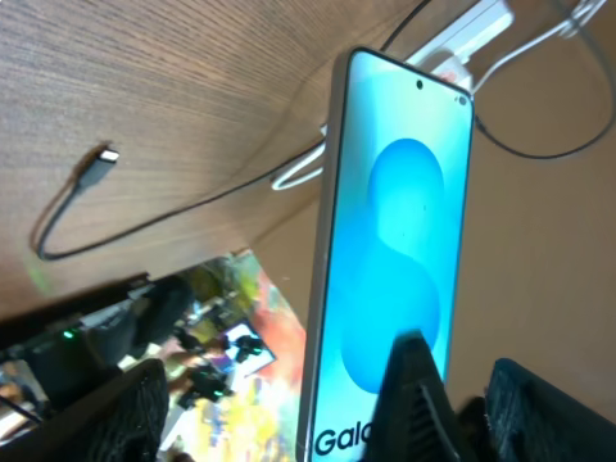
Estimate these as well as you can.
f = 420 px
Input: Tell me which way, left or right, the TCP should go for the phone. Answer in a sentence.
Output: Compared with the jaws, the phone is off to the right.
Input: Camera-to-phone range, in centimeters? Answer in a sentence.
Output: The image puts the phone at a depth of 14.0 cm.
